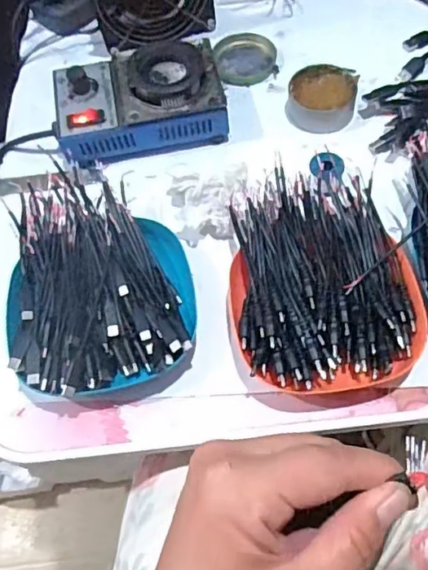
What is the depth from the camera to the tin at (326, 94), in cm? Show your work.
Opposite edges: (286, 100), (356, 99)
Actual size across the line of sight ≈ 6.7 cm
Size in pixels = √((356 - 286)² + (100 - 99)²) = 70 px
Focal length ≈ 560 px
Distance = focal length · actual size / size in pixels = 560 · 6.7 / 70 = 53.6 cm
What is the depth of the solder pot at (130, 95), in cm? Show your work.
Opposite edges: (55, 116), (223, 86)
Actual size across the line of sight ≈ 15.5 cm
Size in pixels = √((223 - 55)² + (116 - 86)²) = 171 px
Distance = focal length · actual size / size in pixels = 560 · 15.5 / 171 = 50.8 cm
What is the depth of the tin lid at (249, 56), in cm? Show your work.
Opposite edges: (213, 57), (277, 57)
Actual size across the line of sight ≈ 6.7 cm
Size in pixels = 277 - 213 = 64 px
Distance = focal length · actual size / size in pixels = 560 · 6.7 / 64 = 58.6 cm
